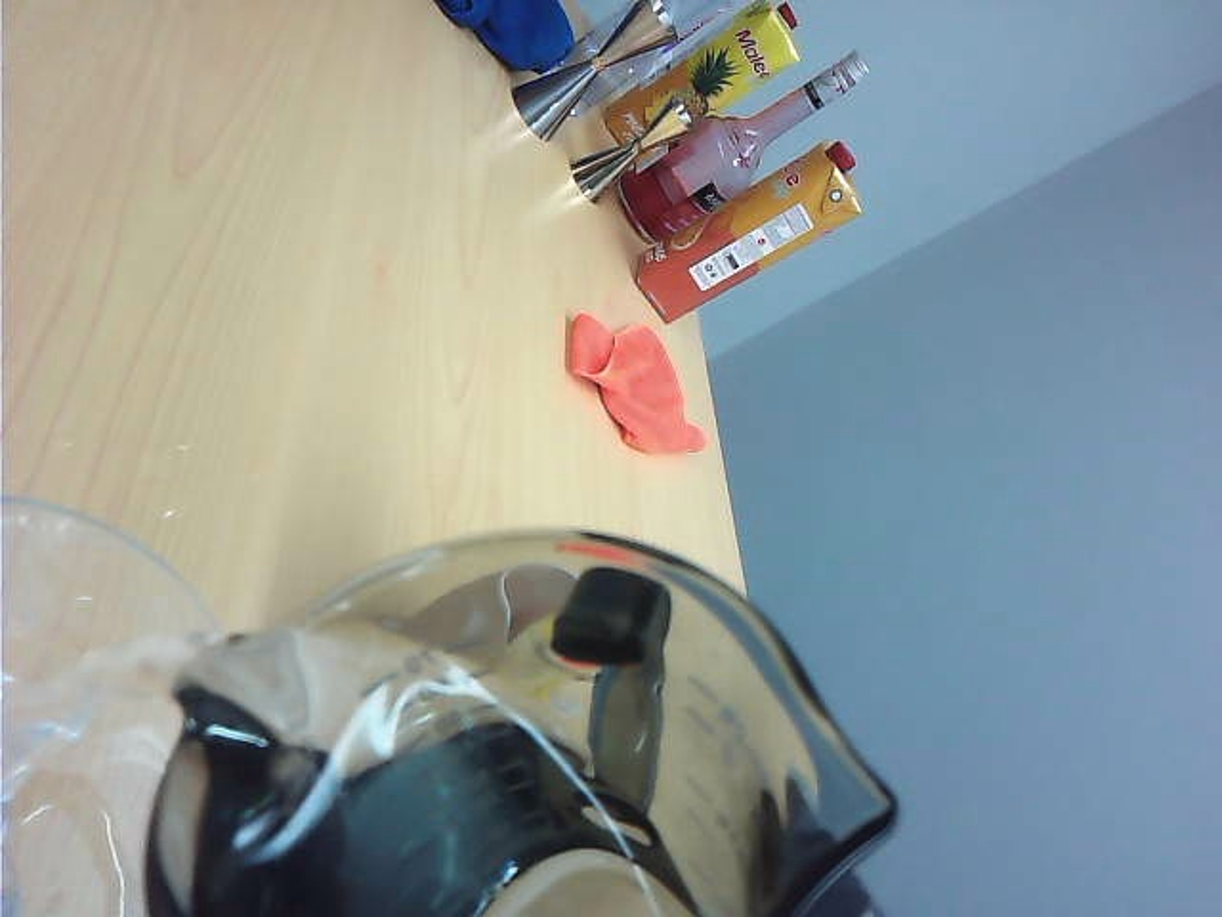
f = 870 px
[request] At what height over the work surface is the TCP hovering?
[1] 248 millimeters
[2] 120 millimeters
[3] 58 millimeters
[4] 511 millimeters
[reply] 1
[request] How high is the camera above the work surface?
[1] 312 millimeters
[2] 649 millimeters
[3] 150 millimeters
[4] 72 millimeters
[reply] 1
